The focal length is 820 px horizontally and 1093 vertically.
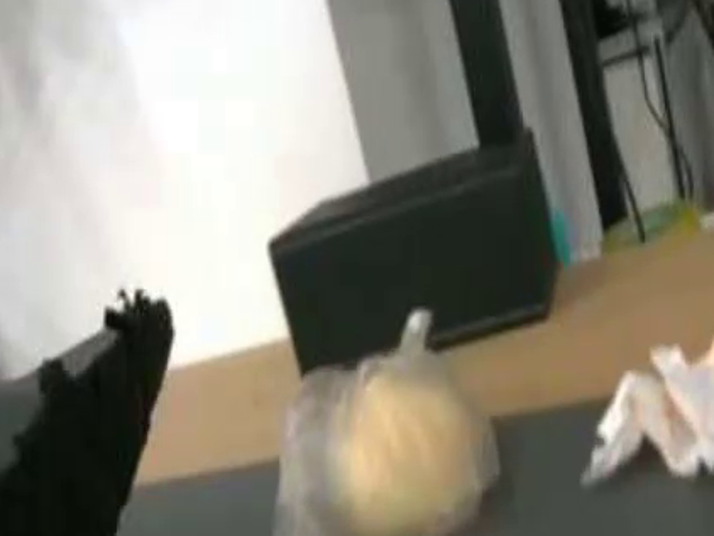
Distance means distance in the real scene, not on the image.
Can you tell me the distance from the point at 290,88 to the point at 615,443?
19.39 inches

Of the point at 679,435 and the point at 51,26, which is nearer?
the point at 679,435

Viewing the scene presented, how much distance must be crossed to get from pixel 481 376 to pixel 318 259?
0.149 m

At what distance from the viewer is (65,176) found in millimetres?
927

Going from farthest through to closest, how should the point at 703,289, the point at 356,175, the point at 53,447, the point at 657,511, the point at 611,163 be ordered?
1. the point at 611,163
2. the point at 356,175
3. the point at 703,289
4. the point at 657,511
5. the point at 53,447

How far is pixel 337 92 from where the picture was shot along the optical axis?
771 mm

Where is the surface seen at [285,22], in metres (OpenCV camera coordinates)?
(-0.063, -0.167, 0.776)

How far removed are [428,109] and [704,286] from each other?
0.406 m

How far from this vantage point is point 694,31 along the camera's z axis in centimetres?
247.3

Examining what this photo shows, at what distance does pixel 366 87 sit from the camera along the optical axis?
2.617ft

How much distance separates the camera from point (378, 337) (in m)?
0.637

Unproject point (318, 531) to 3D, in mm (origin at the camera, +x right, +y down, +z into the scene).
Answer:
(-16, 89, 371)

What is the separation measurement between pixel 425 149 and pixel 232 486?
0.411 meters

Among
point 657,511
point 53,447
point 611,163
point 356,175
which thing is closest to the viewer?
point 53,447

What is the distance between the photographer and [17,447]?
0.303 feet

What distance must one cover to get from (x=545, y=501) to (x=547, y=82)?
991 millimetres

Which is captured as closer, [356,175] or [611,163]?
[356,175]

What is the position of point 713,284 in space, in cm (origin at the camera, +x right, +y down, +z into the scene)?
(24.3, 0.8, 54.2)

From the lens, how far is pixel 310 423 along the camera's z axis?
0.400 m

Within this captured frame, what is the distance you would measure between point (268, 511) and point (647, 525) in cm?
23.5

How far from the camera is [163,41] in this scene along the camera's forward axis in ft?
2.739

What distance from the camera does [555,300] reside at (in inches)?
24.78

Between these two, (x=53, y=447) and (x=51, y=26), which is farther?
(x=51, y=26)
